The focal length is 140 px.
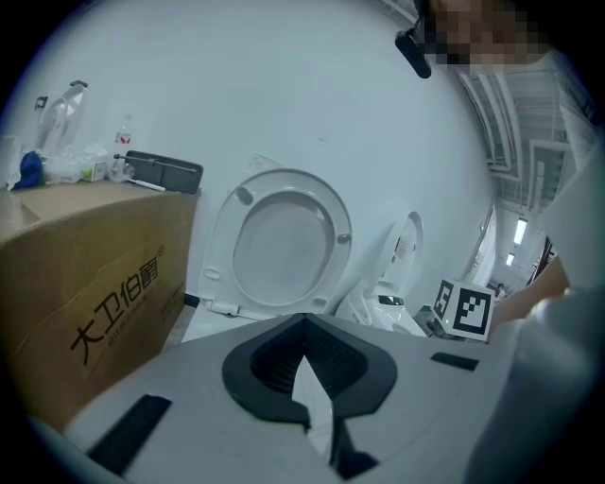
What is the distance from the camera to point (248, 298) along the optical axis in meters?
0.345

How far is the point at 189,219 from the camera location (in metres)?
0.497

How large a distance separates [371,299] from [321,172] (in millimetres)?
651

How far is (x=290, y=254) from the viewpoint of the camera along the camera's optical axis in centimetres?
36.5

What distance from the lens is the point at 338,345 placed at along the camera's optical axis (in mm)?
69

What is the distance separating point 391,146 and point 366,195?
331 millimetres

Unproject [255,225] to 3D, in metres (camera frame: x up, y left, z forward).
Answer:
(0.041, 0.109, 0.326)

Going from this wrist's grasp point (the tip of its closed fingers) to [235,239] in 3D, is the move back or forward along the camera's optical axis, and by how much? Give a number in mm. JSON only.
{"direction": "forward", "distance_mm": 194}

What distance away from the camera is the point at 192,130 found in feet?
1.344

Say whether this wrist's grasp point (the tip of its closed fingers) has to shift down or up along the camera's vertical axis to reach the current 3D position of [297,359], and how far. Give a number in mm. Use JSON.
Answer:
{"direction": "down", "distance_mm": 35}

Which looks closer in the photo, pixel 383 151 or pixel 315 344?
pixel 315 344

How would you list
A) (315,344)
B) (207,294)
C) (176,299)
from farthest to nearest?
(176,299), (207,294), (315,344)

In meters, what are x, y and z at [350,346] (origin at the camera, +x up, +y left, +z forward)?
(-0.053, -0.025, 0.062)

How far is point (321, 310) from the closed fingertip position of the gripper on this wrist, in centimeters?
34.6

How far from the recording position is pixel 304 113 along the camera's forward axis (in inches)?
19.41

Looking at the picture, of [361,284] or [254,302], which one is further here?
[361,284]

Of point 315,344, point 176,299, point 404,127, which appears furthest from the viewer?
point 404,127

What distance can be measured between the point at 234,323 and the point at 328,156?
72.5 centimetres

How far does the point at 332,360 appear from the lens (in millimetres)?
72

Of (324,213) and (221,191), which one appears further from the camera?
(221,191)

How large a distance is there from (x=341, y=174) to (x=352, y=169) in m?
0.062

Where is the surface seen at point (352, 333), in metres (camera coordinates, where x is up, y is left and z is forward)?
(-0.055, -0.031, 0.076)

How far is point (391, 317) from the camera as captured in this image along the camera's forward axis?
0.617 m

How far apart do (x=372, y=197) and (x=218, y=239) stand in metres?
0.723

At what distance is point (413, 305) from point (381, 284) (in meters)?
0.986

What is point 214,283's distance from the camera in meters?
0.314

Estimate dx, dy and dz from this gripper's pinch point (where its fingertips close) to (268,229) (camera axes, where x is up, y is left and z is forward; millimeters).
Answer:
(86, 88, 227)
